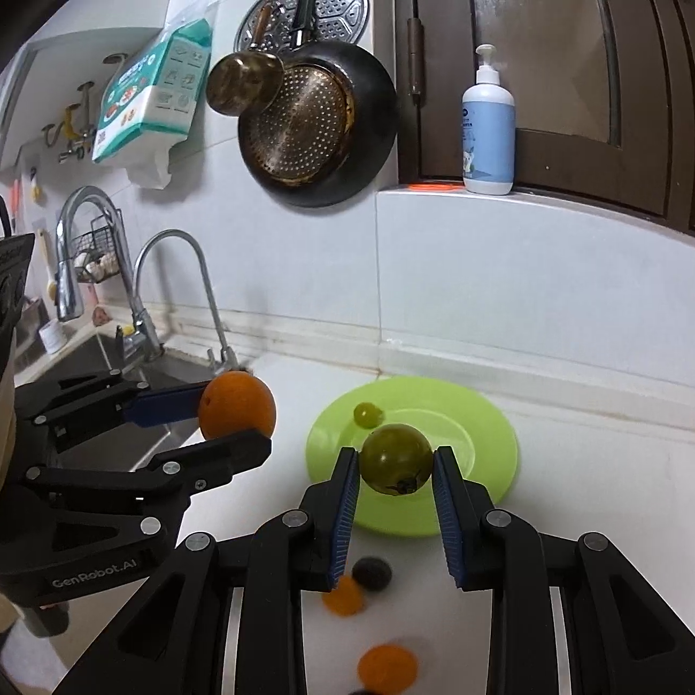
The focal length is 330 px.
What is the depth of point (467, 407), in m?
0.382
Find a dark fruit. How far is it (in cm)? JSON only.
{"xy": [395, 459], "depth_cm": 11.2}
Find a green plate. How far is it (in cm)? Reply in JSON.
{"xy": [451, 414], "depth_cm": 38.3}
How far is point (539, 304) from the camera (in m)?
0.357
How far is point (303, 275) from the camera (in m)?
0.448
